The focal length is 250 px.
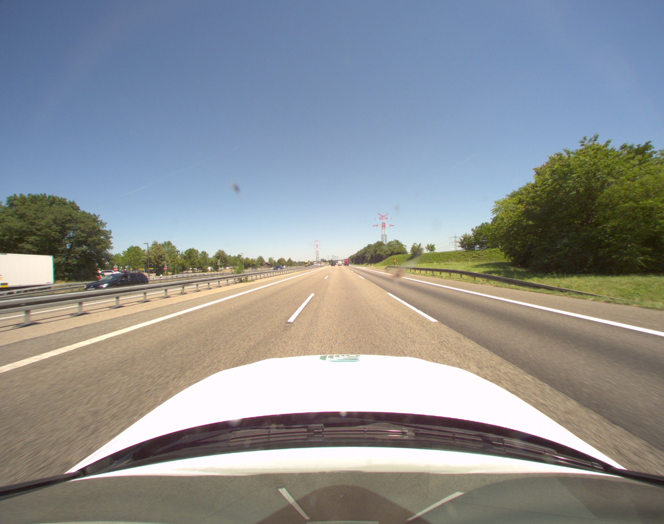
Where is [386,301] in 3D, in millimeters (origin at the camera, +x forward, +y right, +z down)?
(9733, 1970, 1567)

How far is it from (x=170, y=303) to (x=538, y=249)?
23.2 m

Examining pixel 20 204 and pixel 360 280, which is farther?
pixel 20 204

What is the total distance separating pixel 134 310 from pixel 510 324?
1141cm

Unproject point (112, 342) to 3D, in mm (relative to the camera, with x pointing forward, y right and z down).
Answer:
(4931, -4457, 1617)

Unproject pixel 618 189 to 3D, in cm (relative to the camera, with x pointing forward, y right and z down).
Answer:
(1331, 1509, -376)

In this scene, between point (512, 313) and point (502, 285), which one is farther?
point (502, 285)

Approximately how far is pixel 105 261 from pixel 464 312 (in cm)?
5945

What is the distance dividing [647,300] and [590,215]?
1089 centimetres

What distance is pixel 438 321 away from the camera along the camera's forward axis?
20.4 feet

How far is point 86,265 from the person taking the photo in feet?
143

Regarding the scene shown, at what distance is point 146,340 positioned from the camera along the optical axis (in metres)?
5.03

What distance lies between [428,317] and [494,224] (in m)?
18.9

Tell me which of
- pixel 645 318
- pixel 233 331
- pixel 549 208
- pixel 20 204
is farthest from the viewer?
pixel 20 204

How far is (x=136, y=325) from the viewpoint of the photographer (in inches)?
249

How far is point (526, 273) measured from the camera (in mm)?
18281

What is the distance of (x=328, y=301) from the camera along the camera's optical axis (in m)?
9.95

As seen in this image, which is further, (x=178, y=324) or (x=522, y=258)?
(x=522, y=258)

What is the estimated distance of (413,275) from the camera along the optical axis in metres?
25.6

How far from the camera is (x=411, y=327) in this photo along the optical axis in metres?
5.72

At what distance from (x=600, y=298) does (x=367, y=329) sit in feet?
29.6

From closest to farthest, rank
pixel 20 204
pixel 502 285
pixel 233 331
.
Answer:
pixel 233 331 < pixel 502 285 < pixel 20 204

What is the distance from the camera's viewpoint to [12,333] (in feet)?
18.8
